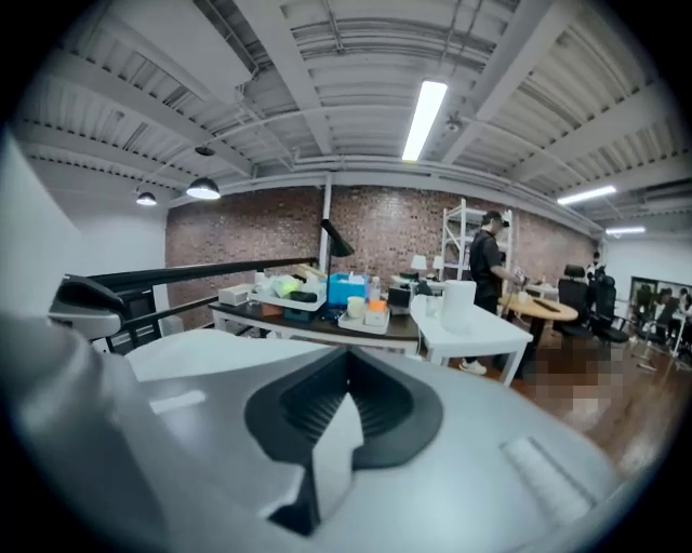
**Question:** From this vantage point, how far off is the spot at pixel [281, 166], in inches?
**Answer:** It's about 119.1 in away.

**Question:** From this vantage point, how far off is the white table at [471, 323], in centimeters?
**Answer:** Somewhere near 73.7 cm.

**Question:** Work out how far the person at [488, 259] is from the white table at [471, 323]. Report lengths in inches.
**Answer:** 31.1 in

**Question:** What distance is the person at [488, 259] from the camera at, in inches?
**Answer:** 45.8 in.

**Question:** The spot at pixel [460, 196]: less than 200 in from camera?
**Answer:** yep

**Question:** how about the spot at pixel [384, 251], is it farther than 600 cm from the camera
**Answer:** nope

